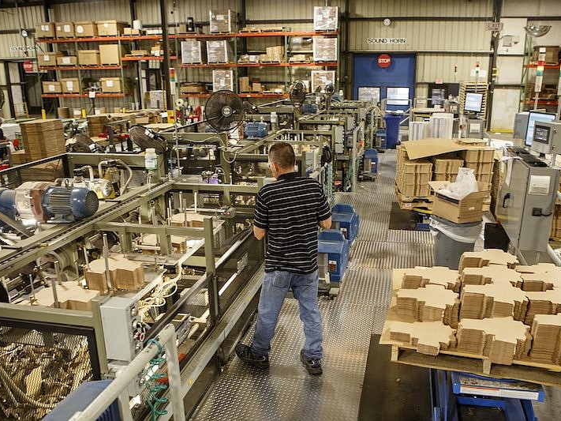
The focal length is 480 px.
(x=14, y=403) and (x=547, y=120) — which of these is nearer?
(x=14, y=403)

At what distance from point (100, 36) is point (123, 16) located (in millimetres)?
2001

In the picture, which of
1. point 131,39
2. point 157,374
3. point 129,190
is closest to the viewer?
point 157,374

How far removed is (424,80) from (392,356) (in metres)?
14.9

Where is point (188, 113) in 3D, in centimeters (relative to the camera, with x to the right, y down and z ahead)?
(-260, -273, 1356)

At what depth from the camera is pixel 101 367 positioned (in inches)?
87.9

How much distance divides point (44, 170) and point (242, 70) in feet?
36.7

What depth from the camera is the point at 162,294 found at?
11.4ft

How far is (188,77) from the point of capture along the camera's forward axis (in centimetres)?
1748

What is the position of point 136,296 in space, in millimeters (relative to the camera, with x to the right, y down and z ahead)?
(-702, 420, 2352)

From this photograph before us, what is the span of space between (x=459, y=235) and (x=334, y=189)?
436cm

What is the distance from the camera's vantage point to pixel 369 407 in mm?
3620

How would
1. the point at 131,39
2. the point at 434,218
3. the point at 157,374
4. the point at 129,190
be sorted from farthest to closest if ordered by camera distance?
the point at 131,39
the point at 434,218
the point at 129,190
the point at 157,374

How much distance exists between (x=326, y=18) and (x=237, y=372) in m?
12.8

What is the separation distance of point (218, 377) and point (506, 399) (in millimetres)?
2103

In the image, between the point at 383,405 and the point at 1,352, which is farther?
the point at 383,405

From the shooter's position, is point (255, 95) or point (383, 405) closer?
point (383, 405)

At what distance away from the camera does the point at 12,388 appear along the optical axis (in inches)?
104

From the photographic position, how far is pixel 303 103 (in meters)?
10.8

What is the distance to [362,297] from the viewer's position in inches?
210

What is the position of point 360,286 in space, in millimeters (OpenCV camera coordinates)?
(917, 873, 5611)

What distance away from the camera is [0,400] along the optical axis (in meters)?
2.60

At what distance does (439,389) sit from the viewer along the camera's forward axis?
3.43m
